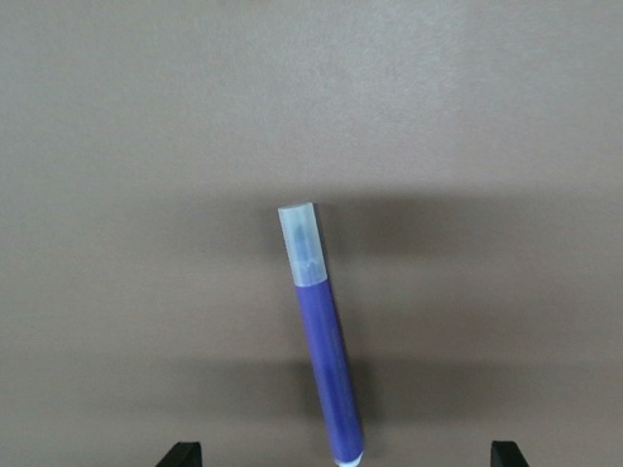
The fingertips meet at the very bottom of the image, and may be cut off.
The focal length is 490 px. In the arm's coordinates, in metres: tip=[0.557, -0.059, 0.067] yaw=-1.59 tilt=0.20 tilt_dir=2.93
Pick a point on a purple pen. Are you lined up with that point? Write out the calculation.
Purple pen: pixel (325, 338)
Where the gripper would land: (361, 356)
Offset right in the image: about -0.015 m
Offset up in the image: about 0.015 m
Image right, in the arm's axes = (cos(yaw), sin(yaw)) = (cos(-1.59), sin(-1.59)) = (-0.019, -1.000)
Image up, in the arm's axes = (-sin(yaw), cos(yaw)) = (1.000, -0.019)
Move = offset right * image right + offset up * image up = -0.015 * (-0.019, -1.000) + 0.015 * (1.000, -0.019) = (0.015, 0.015) m
New position = tip + move = (0.557, -0.059) + (0.015, 0.015) = (0.572, -0.044) m
Length of the move = sqrt(0.015^2 + 0.015^2) = 0.021 m
Lined up (within 0.02 m)? 0.021 >= 0.02, so no
